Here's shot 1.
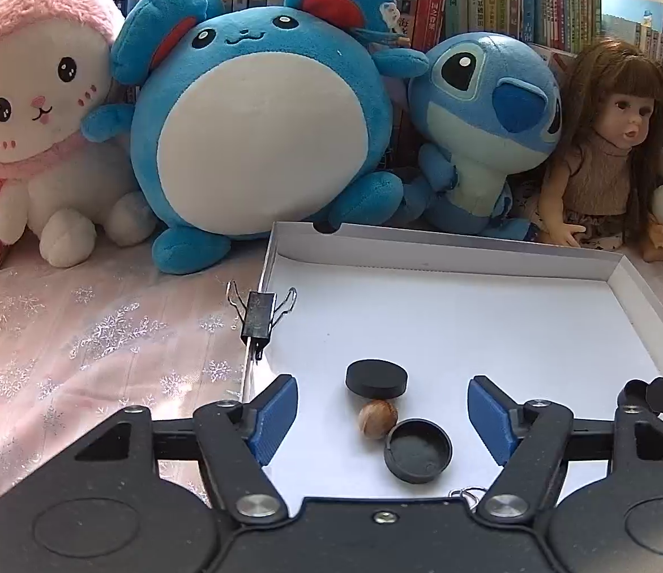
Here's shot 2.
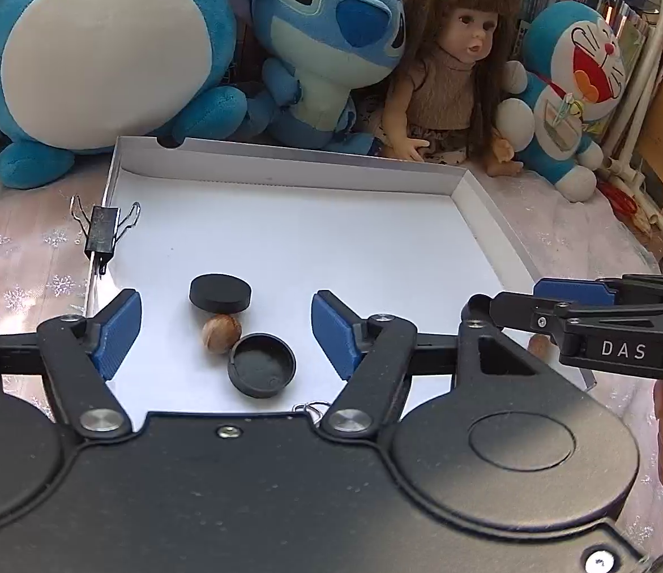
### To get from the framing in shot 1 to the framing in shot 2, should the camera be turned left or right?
right

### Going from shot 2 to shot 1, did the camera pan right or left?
left

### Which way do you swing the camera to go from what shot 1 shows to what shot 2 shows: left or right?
right

